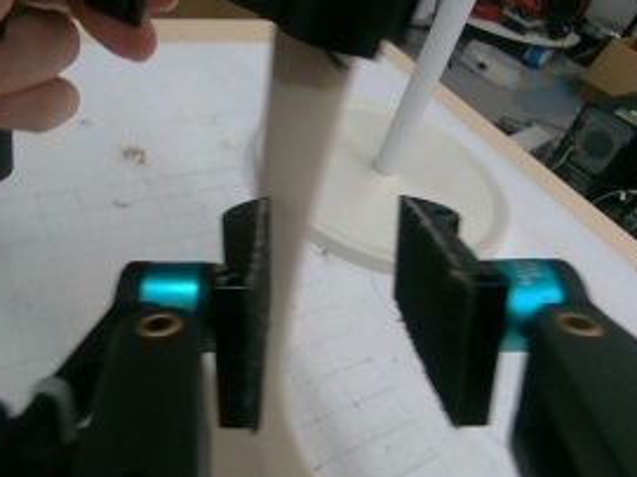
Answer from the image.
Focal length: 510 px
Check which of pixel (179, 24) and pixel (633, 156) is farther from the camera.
Pixel (633, 156)

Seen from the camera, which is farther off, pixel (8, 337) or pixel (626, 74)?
Pixel (626, 74)

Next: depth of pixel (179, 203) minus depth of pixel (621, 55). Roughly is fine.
Approx. -2200 millimeters

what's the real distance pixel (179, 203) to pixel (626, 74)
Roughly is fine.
Approx. 2795 millimeters

